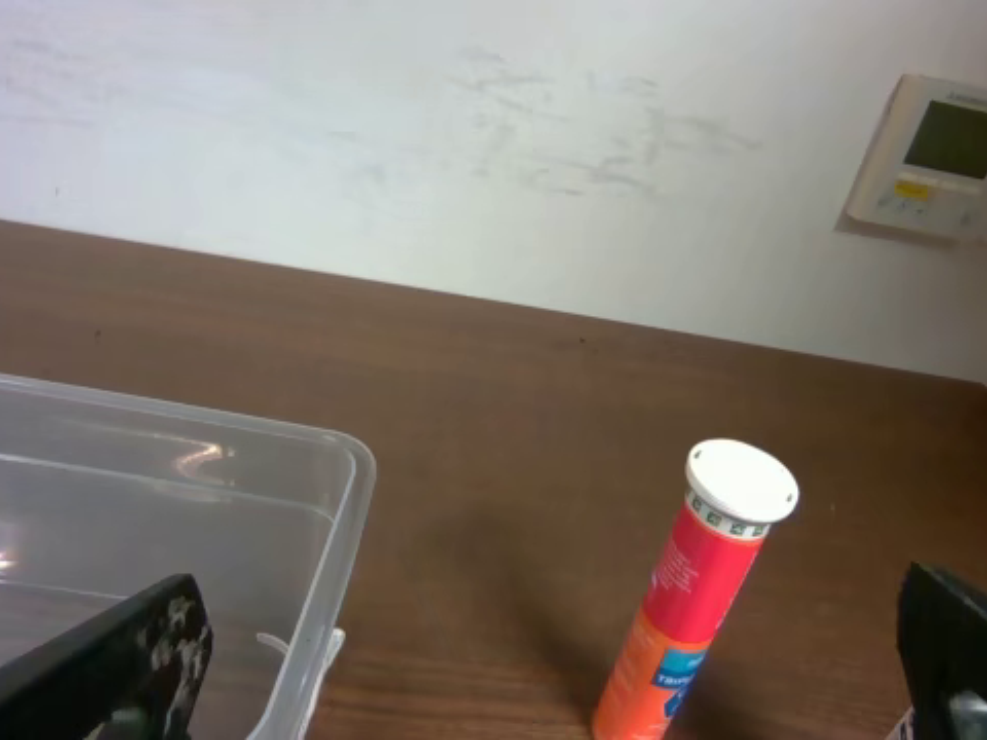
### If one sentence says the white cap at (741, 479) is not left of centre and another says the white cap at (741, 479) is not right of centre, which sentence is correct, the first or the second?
the first

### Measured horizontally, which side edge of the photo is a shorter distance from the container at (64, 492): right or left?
left

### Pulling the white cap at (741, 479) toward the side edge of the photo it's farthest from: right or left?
left

